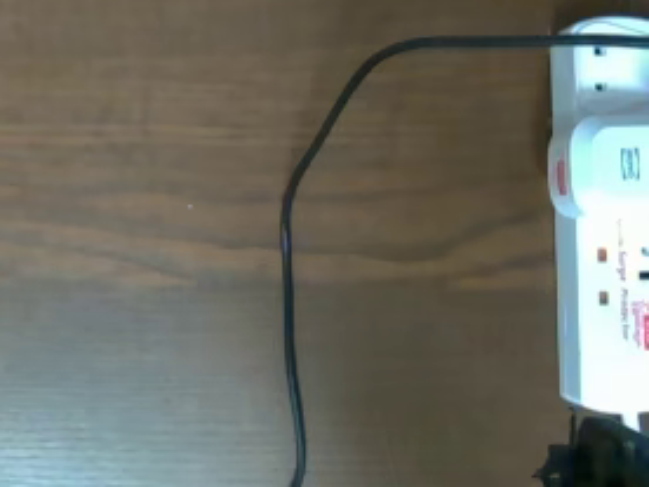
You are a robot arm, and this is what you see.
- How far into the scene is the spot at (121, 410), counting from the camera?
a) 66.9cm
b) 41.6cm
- b) 41.6cm
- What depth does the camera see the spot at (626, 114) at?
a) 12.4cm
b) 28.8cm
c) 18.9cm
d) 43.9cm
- d) 43.9cm
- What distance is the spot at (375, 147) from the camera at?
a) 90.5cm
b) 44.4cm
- b) 44.4cm
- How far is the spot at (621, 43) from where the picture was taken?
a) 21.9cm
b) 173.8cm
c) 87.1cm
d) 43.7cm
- d) 43.7cm
